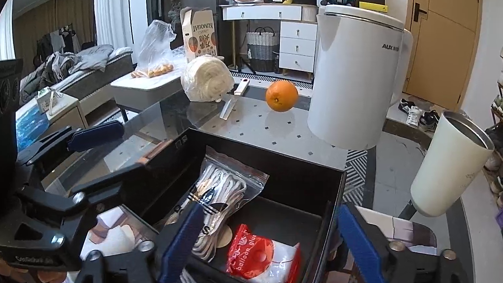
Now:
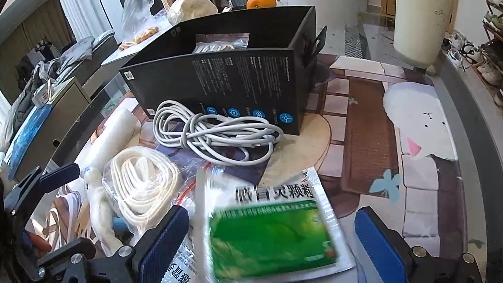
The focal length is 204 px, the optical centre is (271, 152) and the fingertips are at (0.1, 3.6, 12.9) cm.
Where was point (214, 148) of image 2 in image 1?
out of view
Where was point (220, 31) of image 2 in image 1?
[235, 156]
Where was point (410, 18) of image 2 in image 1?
[441, 176]
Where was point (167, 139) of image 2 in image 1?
out of view
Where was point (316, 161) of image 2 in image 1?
out of view
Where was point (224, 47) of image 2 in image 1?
[236, 184]
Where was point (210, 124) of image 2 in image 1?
out of view
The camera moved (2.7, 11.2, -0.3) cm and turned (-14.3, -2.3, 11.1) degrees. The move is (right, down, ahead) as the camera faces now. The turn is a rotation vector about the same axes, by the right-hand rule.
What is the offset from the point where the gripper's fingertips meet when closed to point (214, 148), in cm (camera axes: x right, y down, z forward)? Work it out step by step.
In image 1: out of view, so can't triangulate
Depth by eye: about 15.4 cm
Right of the camera = (x - centre x) * depth / focal length = (214 - 271) * 15.4 / 204 = -4.3 cm
Down from the camera = (y - centre y) * depth / focal length = (148 - 152) * 15.4 / 204 = -0.3 cm
From the fingertips = (right, down, depth) - fingertips = (-4.3, -0.3, 15.4) - (0.1, 3.6, 12.9) = (-4.4, -3.9, 2.5) cm
Would the fingertips close on that exact spot? no
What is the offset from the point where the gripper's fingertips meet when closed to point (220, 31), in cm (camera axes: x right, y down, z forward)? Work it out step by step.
In image 1: (235, 156)
Lens distortion: too large to triangulate
Depth by eye: about 21.5 cm
Right of the camera: about -6.3 cm
Down from the camera: about -15.0 cm
From the fingertips = (right, down, depth) - fingertips = (-6.3, -15.0, 21.5) - (0.1, 3.6, 12.9) = (-6.4, -18.6, 8.6) cm
Would the fingertips close on that exact spot? no
